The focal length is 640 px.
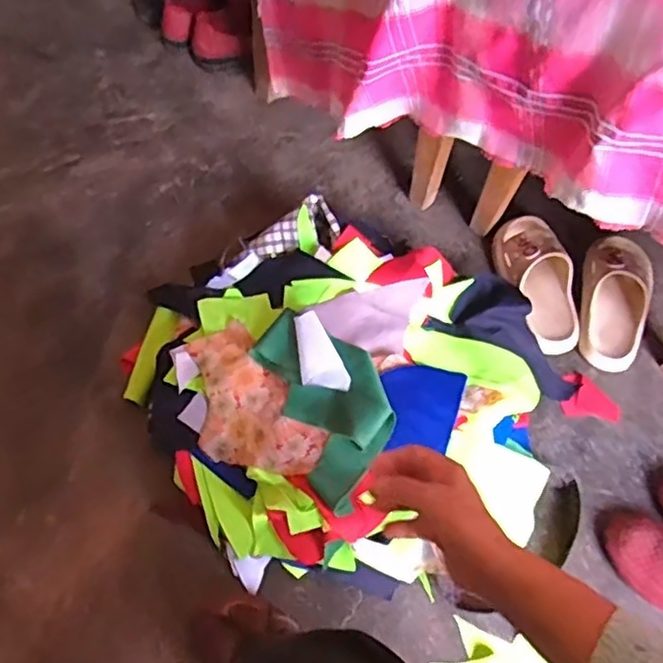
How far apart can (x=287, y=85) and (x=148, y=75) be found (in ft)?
1.00

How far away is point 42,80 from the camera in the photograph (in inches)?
44.17

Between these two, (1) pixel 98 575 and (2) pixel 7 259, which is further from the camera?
(2) pixel 7 259

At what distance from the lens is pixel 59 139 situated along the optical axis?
3.527 ft

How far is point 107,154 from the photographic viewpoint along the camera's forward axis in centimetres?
106.8

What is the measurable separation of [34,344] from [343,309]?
447mm

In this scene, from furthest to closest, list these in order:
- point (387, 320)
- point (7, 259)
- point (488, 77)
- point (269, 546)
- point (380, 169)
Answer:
point (380, 169) > point (7, 259) > point (387, 320) > point (269, 546) > point (488, 77)

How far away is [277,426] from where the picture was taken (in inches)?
29.92

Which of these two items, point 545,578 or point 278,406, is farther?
point 278,406

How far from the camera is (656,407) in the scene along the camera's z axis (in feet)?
2.91

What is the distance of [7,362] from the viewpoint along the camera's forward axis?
89.6cm

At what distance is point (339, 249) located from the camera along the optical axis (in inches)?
33.59

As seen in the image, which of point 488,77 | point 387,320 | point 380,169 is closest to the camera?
point 488,77

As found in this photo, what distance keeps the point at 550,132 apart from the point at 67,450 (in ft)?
2.29

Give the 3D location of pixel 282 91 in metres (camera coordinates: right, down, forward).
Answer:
(-0.078, -0.384, 1.028)

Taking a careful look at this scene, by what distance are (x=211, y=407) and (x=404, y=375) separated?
9.48 inches

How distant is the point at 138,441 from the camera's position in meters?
0.85

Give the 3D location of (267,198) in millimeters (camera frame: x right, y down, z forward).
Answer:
(-104, -216, 1044)

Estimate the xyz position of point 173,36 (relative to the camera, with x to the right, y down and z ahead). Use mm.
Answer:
(-278, -519, 1129)

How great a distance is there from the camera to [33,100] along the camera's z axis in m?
1.10

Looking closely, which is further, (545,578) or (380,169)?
(380,169)

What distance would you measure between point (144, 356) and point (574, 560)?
608mm

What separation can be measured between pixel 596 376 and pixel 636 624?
557 mm
